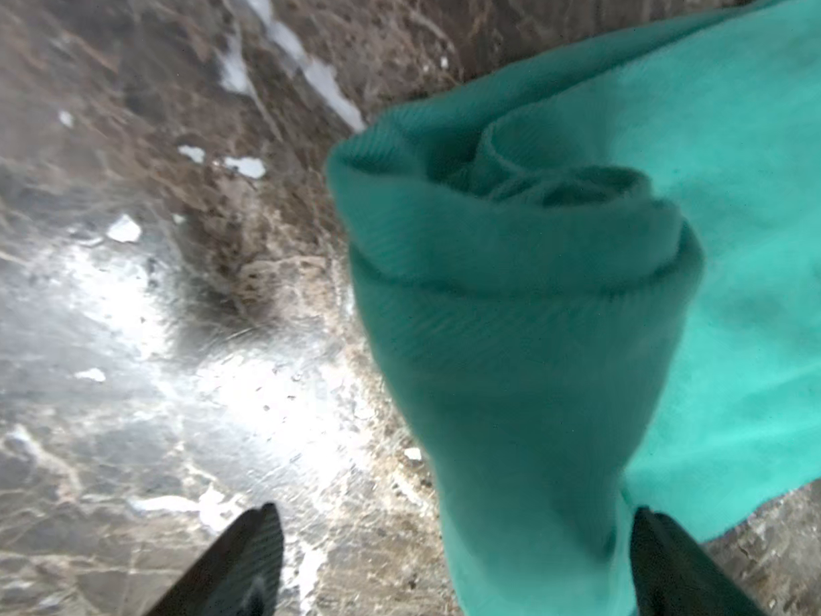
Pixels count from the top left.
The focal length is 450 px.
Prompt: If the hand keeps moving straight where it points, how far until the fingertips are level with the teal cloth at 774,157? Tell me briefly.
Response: 9.4 cm from the fingertips.

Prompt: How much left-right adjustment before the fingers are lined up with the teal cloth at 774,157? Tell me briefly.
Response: Close to 10.5 cm to the right.

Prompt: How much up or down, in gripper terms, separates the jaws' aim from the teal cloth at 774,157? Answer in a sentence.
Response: You need 5.4 cm up.

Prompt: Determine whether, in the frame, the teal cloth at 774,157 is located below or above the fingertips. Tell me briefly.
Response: In the frame, the teal cloth at 774,157 is above the fingertips.

